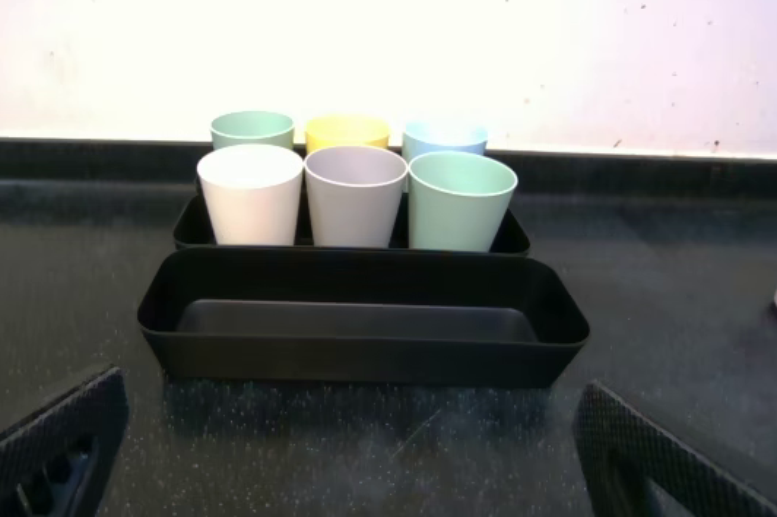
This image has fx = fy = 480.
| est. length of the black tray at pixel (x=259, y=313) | 27 centimetres |
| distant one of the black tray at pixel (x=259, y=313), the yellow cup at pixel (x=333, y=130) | the yellow cup |
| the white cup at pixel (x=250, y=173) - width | 7 centimetres |
